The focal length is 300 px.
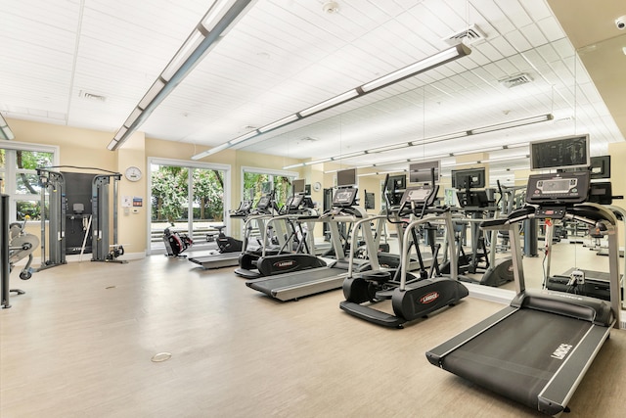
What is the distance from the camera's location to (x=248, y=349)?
2.65m

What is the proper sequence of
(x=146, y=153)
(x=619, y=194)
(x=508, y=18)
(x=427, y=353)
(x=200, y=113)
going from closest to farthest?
(x=427, y=353) < (x=508, y=18) < (x=619, y=194) < (x=200, y=113) < (x=146, y=153)

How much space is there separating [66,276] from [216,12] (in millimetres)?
5723

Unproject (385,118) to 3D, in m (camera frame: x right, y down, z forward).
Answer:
(1.74, -2.14, 7.05)

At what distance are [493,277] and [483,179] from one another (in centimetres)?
160

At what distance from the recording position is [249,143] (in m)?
9.46

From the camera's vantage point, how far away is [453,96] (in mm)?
5711

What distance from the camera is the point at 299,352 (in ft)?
8.46

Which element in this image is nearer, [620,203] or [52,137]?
[620,203]

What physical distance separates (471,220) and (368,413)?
3.33 metres

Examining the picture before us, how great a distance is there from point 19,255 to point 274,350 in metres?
4.70

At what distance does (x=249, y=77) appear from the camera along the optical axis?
4.92m

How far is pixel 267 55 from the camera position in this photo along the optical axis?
4.20 meters

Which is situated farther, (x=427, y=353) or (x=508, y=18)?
(x=508, y=18)

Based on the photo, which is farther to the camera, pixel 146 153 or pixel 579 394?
pixel 146 153

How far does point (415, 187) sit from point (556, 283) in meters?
2.49

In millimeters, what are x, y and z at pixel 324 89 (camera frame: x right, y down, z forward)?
(204, -2165, 5367)

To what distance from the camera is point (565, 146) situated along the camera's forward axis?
2869mm

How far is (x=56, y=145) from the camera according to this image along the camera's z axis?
24.0ft

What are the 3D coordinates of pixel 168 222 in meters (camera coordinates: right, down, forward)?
(-4.48, 0.43, 9.19)

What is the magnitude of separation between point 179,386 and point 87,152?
800cm

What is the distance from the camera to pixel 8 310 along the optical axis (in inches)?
144

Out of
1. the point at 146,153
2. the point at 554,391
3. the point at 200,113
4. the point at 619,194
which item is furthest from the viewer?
the point at 146,153
